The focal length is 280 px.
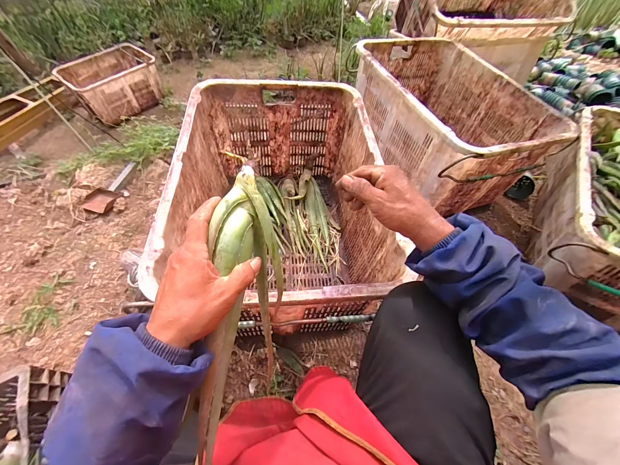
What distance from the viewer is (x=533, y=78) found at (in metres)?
1.360

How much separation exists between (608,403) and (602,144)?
29.45 inches

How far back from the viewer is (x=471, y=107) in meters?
0.960

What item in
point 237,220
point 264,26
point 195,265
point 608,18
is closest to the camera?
point 195,265

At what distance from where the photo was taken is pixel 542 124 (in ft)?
2.568

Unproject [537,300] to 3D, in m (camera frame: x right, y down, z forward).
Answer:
(0.244, 0.073, 0.299)

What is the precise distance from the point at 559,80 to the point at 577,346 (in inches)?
60.35

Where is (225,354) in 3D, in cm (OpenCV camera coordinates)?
(-9.5, 13.6, 31.2)

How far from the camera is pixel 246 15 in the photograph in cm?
227.2

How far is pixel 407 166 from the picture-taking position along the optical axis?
0.863 m

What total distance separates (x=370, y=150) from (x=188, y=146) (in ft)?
1.302

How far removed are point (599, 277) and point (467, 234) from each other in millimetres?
535

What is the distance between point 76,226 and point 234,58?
6.509 feet

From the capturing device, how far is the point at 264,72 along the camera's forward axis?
6.981 feet

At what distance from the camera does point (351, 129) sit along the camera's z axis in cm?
76.2

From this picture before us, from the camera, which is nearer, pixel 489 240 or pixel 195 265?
pixel 195 265

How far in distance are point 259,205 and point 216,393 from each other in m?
0.218

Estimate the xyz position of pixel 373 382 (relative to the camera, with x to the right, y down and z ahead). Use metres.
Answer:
(0.085, 0.201, 0.372)

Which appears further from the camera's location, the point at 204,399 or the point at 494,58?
the point at 494,58

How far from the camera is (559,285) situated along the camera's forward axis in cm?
67.3

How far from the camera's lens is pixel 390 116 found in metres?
0.868

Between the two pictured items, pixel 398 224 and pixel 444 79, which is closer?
pixel 398 224

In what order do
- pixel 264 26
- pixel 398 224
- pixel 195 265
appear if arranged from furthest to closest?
pixel 264 26 > pixel 398 224 > pixel 195 265
